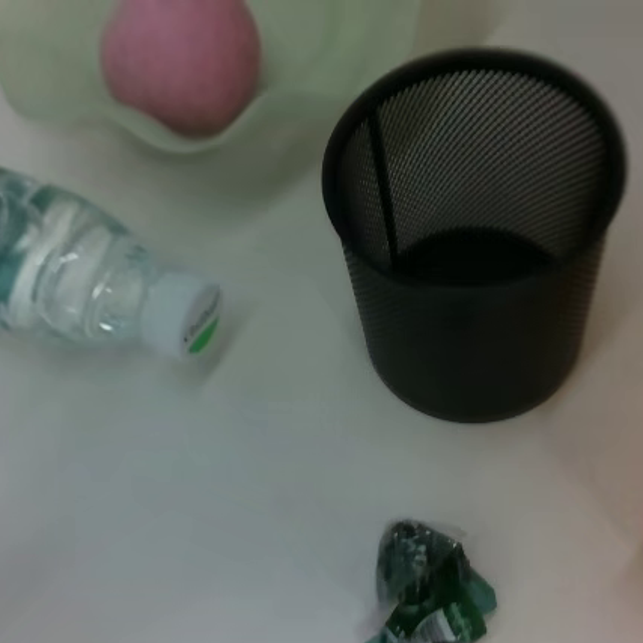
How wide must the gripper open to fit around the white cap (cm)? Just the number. 2.8
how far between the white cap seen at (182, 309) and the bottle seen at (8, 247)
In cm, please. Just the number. 7.1
